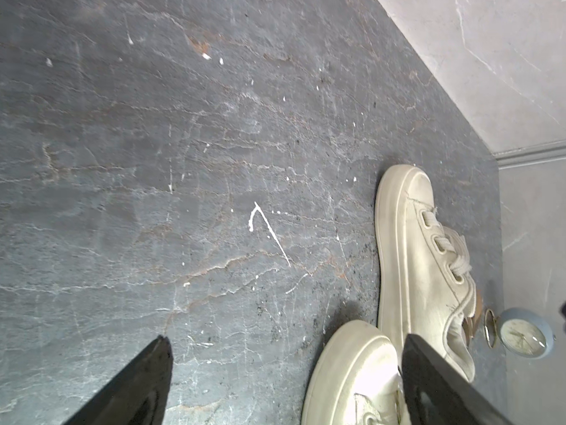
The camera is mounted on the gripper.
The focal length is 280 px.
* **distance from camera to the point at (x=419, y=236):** 34 centimeters
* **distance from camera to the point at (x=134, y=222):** 20 centimeters
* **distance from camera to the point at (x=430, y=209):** 37 centimeters
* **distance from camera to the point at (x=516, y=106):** 63 centimeters
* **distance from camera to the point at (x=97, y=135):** 18 centimeters
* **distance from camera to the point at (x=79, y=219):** 18 centimeters
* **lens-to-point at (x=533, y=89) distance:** 58 centimeters
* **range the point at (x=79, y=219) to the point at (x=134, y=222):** 3 centimeters
